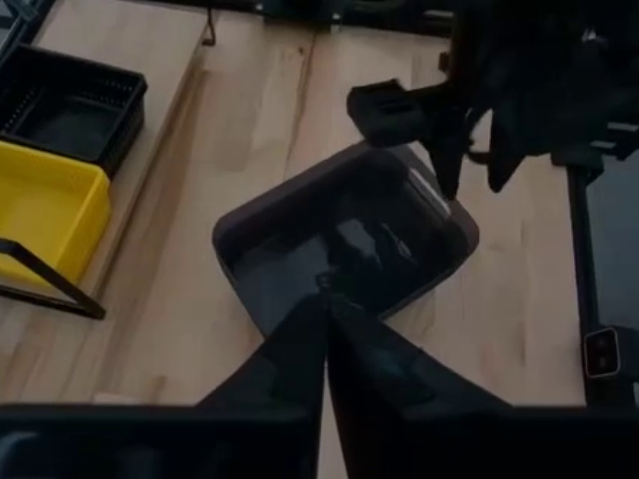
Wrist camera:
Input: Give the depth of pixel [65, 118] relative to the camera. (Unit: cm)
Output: 51.3
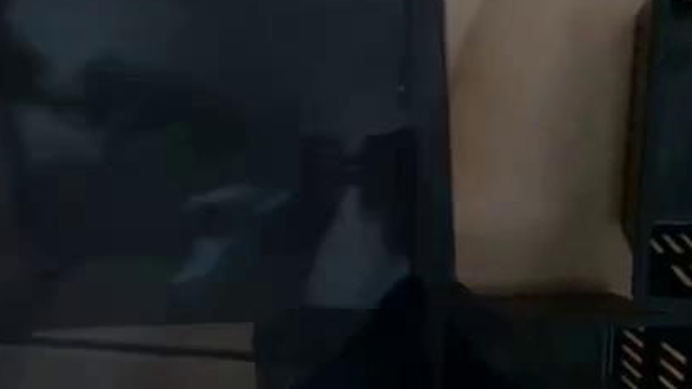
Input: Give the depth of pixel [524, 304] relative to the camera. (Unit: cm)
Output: 21.7
